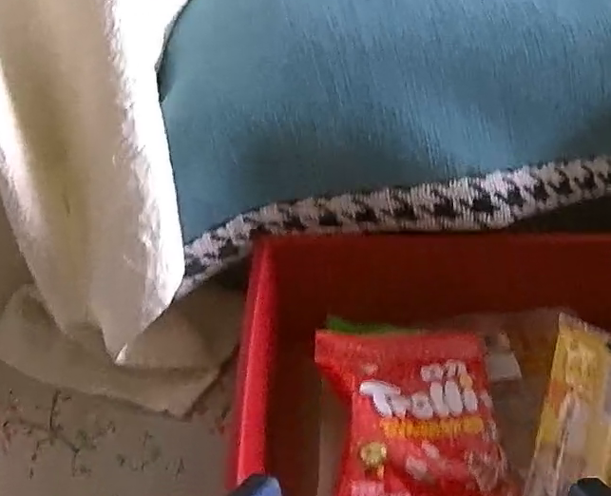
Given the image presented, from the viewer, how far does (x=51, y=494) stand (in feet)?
0.98

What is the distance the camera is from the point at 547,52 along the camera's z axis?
0.31 meters

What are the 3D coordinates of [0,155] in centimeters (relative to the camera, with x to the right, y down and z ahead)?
(-11.9, -3.8, 25.6)

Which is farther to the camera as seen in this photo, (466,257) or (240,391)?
(466,257)

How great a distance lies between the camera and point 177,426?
0.33 meters

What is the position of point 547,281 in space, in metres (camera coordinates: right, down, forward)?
(0.122, 0.016, 0.344)

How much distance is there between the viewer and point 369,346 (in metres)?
0.31

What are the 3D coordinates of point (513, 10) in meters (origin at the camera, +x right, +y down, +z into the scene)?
(0.095, -0.115, 0.316)

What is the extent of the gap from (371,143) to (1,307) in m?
0.22

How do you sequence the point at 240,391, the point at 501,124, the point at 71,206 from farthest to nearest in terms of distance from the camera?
the point at 501,124, the point at 71,206, the point at 240,391

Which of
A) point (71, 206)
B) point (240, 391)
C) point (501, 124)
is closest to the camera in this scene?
point (240, 391)

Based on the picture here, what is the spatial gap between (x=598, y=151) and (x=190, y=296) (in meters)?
0.22

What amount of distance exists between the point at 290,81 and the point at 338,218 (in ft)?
0.23

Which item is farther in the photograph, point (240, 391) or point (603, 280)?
point (603, 280)

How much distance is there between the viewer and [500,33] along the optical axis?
1.024ft

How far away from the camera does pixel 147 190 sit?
0.877 feet

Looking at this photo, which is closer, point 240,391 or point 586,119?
point 240,391

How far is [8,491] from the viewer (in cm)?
29.9

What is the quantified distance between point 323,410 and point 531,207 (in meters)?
0.14

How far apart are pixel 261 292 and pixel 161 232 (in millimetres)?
58

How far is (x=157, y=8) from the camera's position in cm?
32.8

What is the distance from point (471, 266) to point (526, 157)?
0.197 feet

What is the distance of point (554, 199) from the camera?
0.34 meters
